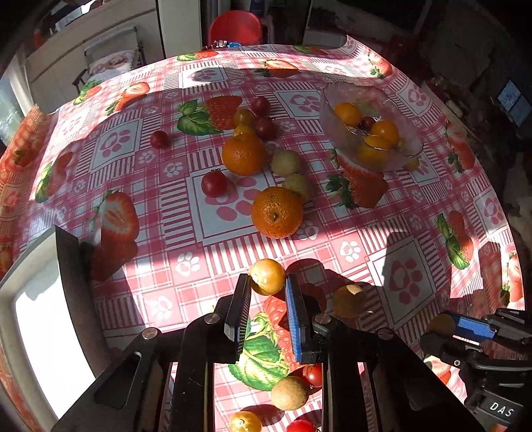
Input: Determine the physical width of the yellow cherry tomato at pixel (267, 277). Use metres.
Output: Around 0.019 metres.
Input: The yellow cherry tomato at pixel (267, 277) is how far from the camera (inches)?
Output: Around 4.4 inches.
